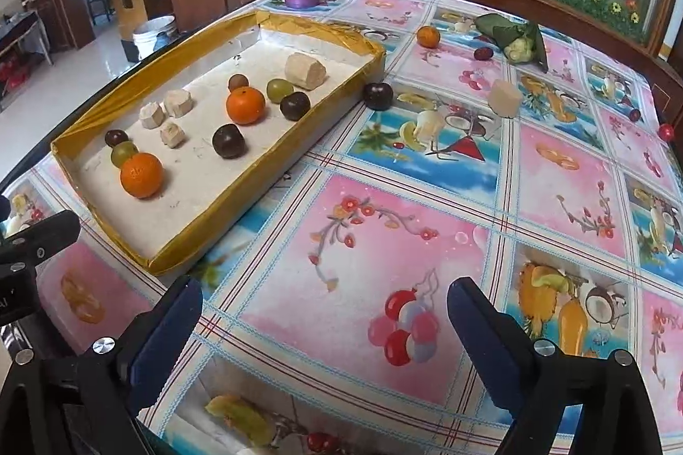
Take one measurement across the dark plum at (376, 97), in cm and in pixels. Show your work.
True span ≈ 2.9 cm
Edges: (362, 97), (394, 97)
Apparent span = 394 − 362 = 32 px
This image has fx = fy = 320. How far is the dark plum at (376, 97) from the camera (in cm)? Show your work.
Depth = focal length × true span ÷ apparent span = 320 × 2.9 ÷ 32 = 29.0 cm
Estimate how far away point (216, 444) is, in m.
0.115
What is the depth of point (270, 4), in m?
0.506
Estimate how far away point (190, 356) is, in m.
0.147
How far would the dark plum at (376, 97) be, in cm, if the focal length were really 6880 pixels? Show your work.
Depth = focal length × true span ÷ apparent span = 6880 × 2.9 ÷ 32 = 623.5 cm
